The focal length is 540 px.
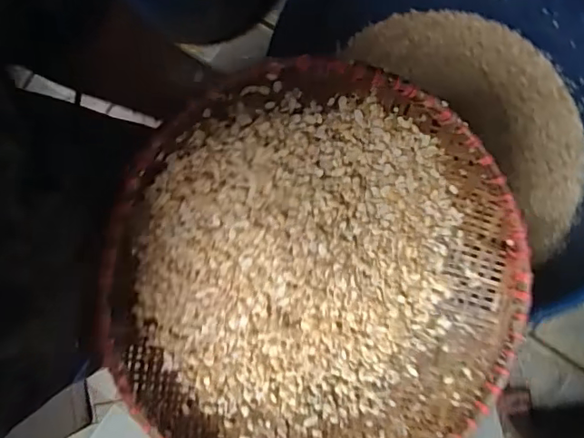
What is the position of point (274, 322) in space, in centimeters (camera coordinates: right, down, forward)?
(-1.6, 9.3, 48.3)

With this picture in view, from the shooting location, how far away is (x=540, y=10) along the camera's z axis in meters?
0.883

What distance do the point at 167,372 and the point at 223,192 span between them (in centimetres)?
17.0

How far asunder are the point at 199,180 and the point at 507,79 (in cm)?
83.3

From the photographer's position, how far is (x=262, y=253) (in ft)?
1.517

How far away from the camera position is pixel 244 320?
0.480 metres

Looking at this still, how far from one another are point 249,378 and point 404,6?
80.4cm

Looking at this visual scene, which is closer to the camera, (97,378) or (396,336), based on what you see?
(396,336)

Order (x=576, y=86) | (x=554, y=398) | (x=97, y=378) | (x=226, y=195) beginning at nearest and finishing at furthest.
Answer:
(x=226, y=195) → (x=576, y=86) → (x=554, y=398) → (x=97, y=378)

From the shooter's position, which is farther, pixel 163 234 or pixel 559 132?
pixel 559 132

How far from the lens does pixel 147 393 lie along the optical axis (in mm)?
465

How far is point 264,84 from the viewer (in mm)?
447

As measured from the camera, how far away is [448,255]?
54.0cm

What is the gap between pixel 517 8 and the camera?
0.936 meters

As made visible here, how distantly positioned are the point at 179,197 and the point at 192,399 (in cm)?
18.4

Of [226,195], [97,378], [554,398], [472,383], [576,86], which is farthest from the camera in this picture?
[97,378]

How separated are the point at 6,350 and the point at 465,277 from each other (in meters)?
0.404

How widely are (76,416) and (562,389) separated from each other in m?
1.132

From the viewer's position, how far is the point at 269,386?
0.512 metres

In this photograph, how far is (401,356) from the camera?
53.7 cm

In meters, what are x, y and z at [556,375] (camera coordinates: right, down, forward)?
(0.601, 0.357, 1.205)

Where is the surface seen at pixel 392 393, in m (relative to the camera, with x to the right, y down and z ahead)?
(0.100, 0.175, 0.537)

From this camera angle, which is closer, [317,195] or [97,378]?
[317,195]
